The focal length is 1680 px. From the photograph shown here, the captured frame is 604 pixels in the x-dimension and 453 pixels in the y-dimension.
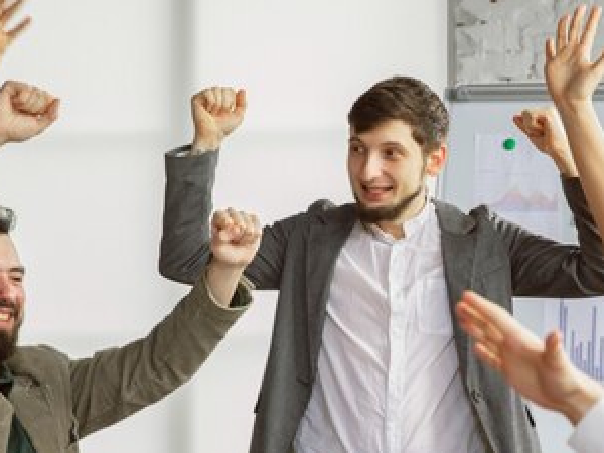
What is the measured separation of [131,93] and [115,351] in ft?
7.28

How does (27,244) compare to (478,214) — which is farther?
(27,244)

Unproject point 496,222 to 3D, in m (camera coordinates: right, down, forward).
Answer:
(0.43, -0.01, 3.73)

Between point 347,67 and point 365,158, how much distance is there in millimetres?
1703

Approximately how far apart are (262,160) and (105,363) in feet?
6.74

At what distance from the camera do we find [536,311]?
4714 mm

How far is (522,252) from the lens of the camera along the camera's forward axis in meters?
3.72

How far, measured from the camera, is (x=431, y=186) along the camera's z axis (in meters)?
5.06

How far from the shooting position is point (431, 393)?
11.9ft

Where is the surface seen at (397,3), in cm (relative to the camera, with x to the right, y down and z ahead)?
(30, -70, 529)

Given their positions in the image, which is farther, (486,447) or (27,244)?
(27,244)

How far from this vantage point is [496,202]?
473 cm

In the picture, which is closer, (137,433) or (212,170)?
(212,170)

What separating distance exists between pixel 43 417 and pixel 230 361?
7.34 ft

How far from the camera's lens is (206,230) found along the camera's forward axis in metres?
3.70

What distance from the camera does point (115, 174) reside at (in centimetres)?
549

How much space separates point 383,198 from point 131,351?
66 cm

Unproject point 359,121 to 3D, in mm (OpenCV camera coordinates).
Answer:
(125, -228, 3677)

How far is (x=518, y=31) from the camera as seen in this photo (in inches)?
196

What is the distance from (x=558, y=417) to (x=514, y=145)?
30.7 inches

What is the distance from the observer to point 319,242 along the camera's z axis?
373 centimetres
